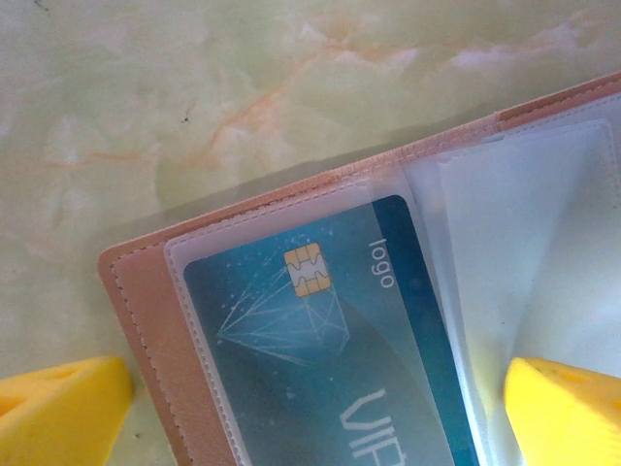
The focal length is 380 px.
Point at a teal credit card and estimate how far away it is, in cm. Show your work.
Pixel: (320, 319)
Edge pixels: (225, 392), (443, 327)
Apparent span = √((443 − 225)² + (392 − 327)²) = 227 px
Actual span ≈ 5.5 cm
Depth = focal length × actual span / apparent span = 380 × 5.5 / 227 = 9.2 cm
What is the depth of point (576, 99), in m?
0.098
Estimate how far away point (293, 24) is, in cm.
9.6
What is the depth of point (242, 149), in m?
0.095
